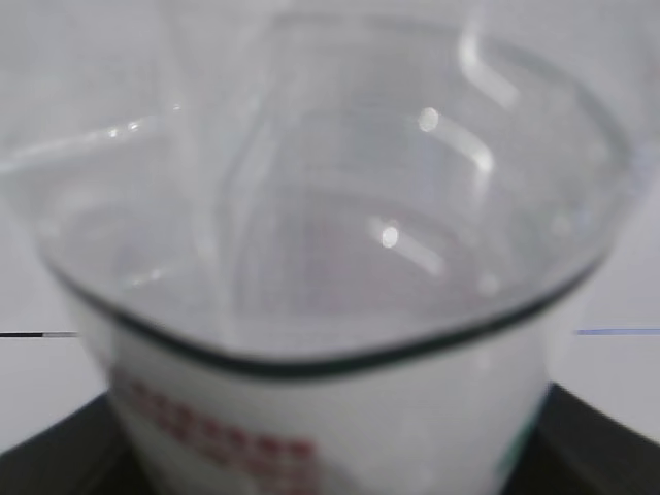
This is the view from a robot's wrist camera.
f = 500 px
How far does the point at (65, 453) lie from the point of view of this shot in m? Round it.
0.07 m
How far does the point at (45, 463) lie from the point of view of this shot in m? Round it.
0.06 m
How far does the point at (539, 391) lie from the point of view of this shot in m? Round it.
0.09 m
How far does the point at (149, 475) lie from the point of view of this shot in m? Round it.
0.07 m
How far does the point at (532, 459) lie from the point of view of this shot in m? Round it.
0.07 m
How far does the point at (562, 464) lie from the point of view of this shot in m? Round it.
0.06 m
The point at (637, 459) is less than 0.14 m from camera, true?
yes
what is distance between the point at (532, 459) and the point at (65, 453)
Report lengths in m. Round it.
0.06 m
